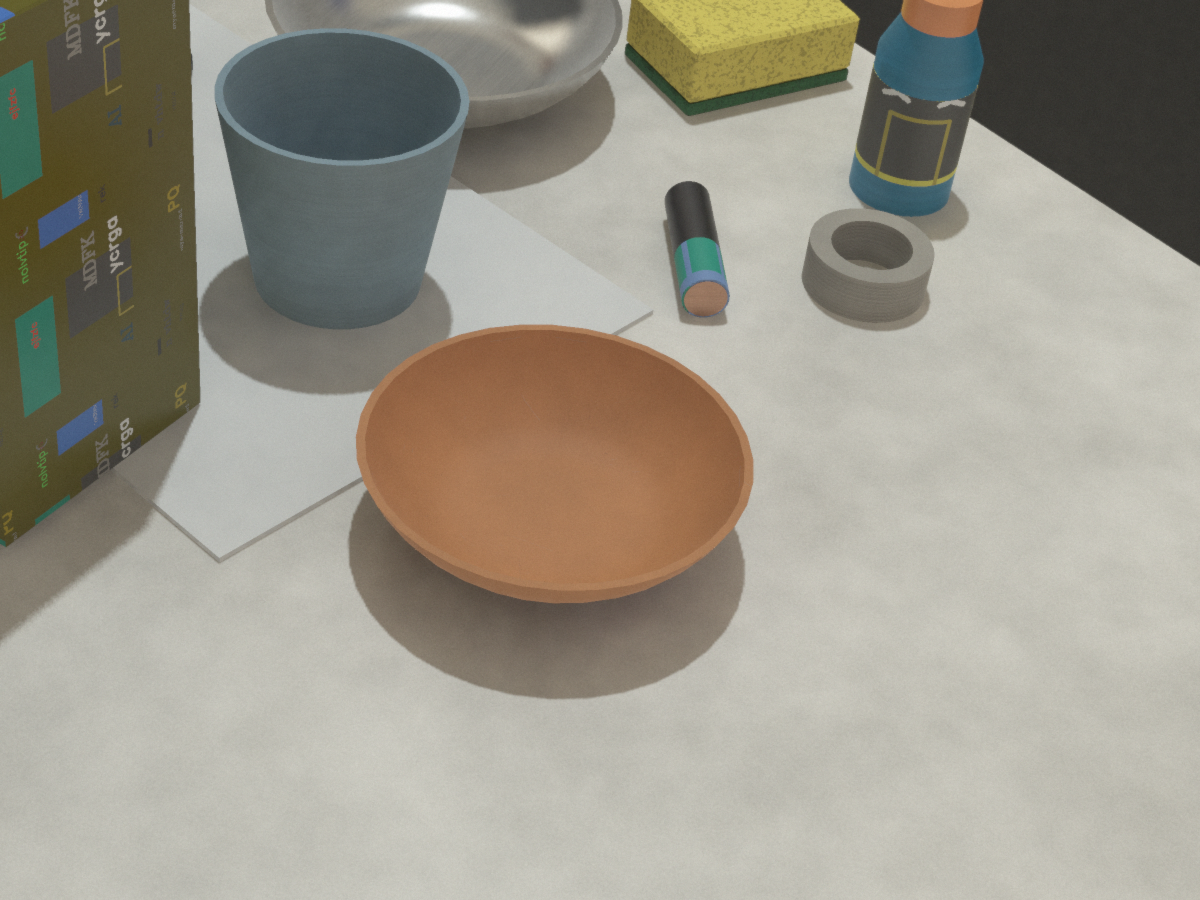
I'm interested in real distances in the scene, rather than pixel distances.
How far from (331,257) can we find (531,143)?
0.164 m

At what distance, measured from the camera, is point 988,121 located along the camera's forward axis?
2375 millimetres

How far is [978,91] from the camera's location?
2.422m

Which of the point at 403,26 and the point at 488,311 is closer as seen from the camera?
the point at 488,311

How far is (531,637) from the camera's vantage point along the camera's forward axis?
0.667 meters

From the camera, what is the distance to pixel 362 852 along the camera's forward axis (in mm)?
597

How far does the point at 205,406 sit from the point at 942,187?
320 mm

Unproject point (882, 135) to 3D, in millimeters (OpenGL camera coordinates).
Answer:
(113, 126, -847)

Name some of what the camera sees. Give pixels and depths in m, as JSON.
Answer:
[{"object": "sponge", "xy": [739, 48], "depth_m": 0.894}, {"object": "bowl", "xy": [554, 461], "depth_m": 0.721}]

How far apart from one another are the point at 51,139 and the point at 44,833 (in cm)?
19.6

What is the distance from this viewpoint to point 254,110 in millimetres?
764

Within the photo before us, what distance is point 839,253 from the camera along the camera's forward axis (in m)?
0.834

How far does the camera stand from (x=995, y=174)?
89.7 cm

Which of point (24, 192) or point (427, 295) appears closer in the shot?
point (24, 192)

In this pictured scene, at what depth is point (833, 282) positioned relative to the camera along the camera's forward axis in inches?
31.63

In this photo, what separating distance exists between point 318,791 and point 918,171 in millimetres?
382

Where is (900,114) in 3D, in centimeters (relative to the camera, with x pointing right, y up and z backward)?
(11.9, 13.3, -83.6)

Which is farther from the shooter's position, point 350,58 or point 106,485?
point 350,58
